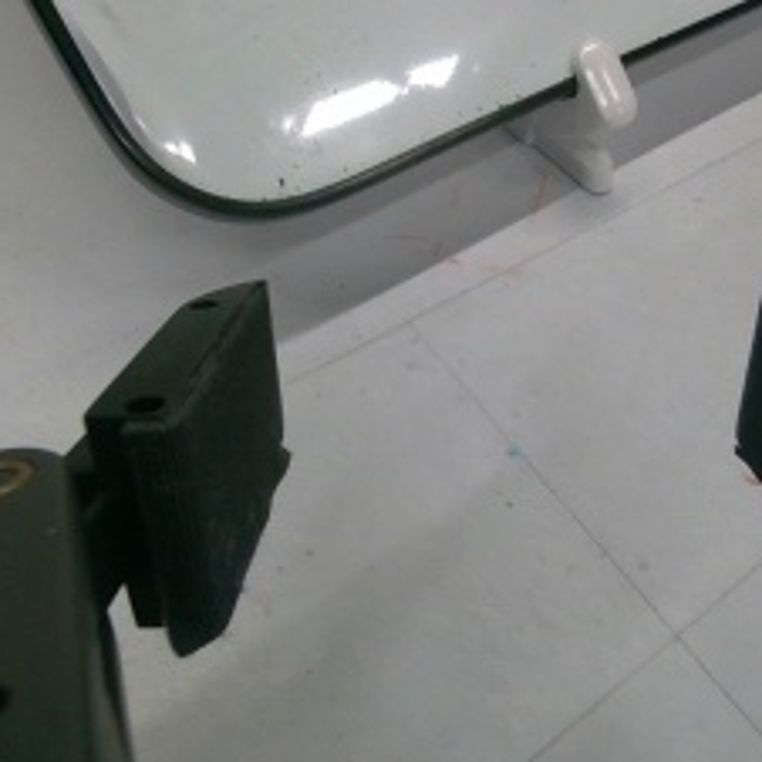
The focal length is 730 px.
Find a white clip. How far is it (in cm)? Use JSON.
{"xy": [564, 129], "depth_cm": 19.9}
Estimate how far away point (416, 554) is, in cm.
14.7
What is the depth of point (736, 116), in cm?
23.3
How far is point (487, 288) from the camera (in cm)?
18.6
